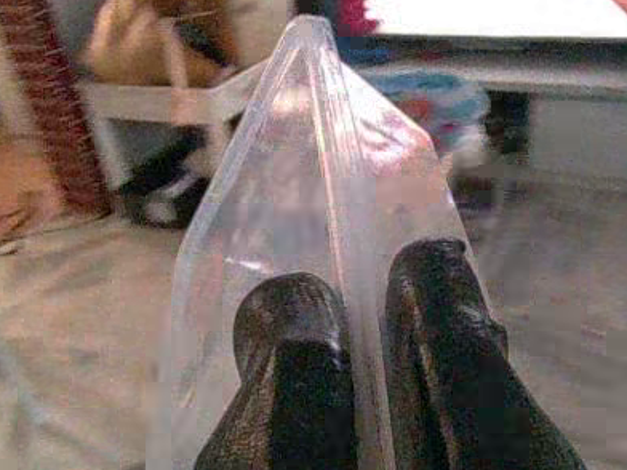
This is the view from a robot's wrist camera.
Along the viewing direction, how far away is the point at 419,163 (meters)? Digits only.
0.15
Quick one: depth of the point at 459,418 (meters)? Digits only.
0.06
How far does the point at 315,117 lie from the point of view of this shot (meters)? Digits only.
0.13
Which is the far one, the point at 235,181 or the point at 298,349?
point at 235,181
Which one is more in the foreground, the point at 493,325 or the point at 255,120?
point at 493,325
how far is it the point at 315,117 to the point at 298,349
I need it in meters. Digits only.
0.07
